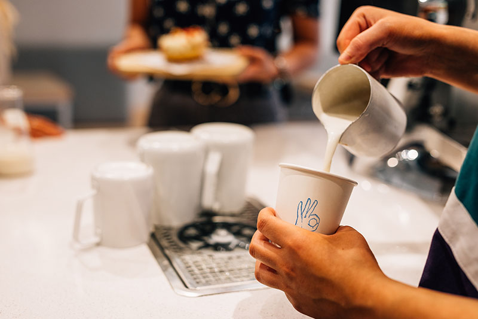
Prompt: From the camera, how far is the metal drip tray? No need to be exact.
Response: Approximately 1.03 metres

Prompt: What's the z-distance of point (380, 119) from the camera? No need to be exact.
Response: Approximately 0.94 metres

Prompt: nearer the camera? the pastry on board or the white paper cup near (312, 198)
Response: The white paper cup

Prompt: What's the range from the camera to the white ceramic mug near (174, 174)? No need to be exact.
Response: Approximately 1.09 metres

